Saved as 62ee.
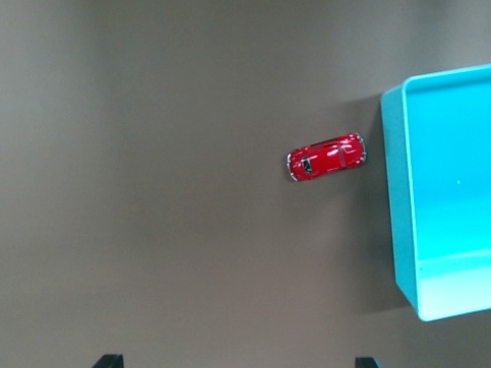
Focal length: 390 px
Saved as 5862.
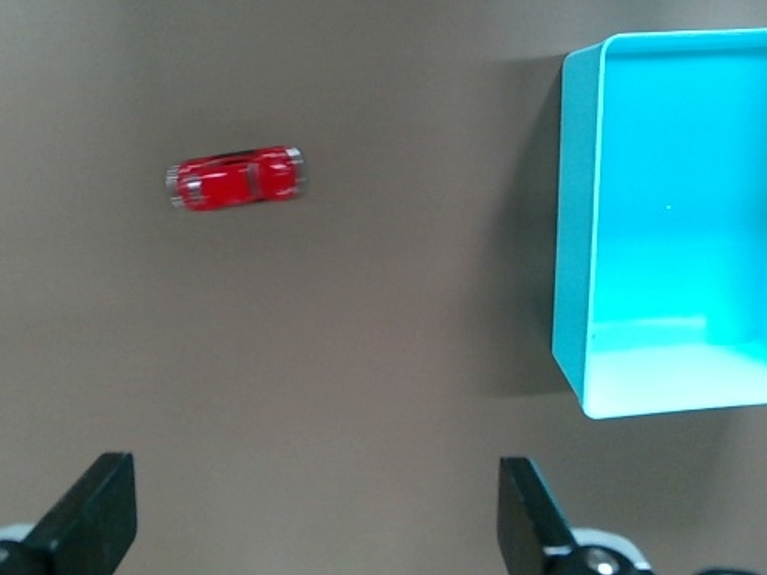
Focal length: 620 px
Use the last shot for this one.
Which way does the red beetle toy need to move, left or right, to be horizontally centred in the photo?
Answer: right
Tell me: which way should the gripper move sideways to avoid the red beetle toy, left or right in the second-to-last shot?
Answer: left
